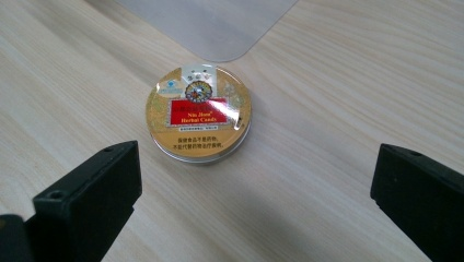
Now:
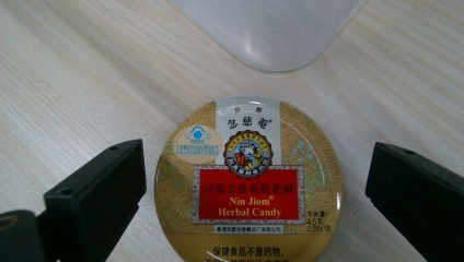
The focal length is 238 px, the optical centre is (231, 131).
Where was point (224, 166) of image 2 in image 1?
[185, 98]
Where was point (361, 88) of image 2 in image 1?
[272, 69]
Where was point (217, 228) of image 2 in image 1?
[180, 129]
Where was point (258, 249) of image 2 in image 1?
[203, 138]
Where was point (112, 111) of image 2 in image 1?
[120, 87]
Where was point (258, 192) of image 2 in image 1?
[204, 110]
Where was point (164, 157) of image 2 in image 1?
[151, 95]
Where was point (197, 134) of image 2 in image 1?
[170, 83]
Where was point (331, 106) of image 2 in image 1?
[254, 79]
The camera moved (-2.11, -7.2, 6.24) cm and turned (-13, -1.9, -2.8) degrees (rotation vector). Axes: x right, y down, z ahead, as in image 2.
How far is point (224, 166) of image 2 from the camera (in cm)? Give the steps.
Same point in image 1: (185, 98)
Lens distortion: small
With the camera's turn undone = (185, 98) rotated by (13, 1.9, 2.8) degrees = (194, 38)
Disparity in y = 38 - 166 = -128 px
Pixels from centre = 38 - 131 = -93 px
Depth = (focal length × move down - pixels from centre × move ahead) / disparity = (238 × (-7.2) - (-93) × 6.24) / (-128) = (-1713.6 - (-580.32)) / (-128) = -1133.28 / (-128) = 8.9 cm
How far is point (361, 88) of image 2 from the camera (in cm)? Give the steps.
Same point in image 1: (272, 69)
Lens distortion: small
With the camera's turn undone = (272, 69) rotated by (13, 1.9, 2.8) degrees = (289, 9)
Disparity in y = 9 - 88 = -79 px
Pixels from centre = 9 - 131 = -122 px
Depth = (focal length × move down - pixels from centre × move ahead) / disparity = (238 × (-7.2) - (-122) × 6.24) / (-79) = (-1713.6 - (-761.28)) / (-79) = -952.32 / (-79) = 12.1 cm
